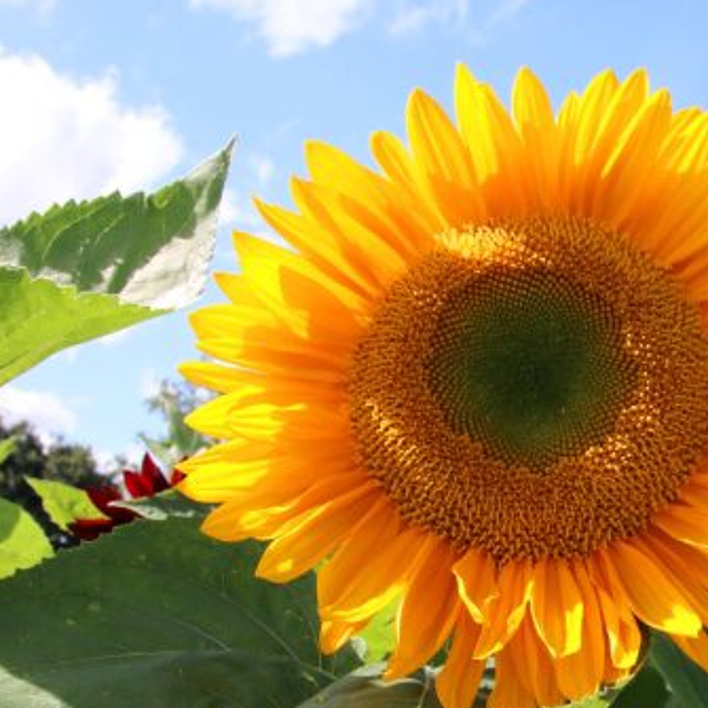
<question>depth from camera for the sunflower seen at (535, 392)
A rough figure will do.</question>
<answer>55 cm</answer>
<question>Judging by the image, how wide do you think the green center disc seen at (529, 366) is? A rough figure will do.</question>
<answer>5 cm</answer>
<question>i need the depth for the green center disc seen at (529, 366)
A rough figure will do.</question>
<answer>56 cm</answer>
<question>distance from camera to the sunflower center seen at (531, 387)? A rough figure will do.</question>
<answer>55 cm</answer>
